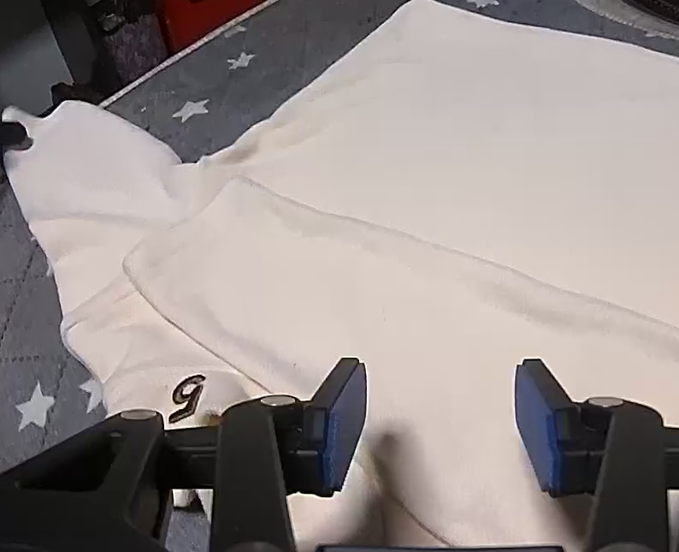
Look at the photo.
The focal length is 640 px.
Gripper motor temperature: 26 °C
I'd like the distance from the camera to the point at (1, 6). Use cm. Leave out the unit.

162.0

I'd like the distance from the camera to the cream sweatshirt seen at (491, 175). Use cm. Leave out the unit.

27.9

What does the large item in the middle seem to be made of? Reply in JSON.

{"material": "fabric"}

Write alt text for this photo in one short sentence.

A robot gripper hovers over a pale piece of clothing on a grey surface patterned with stars.

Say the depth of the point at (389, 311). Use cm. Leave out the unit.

23.6

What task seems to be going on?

Folding a garment

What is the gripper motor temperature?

26 °C

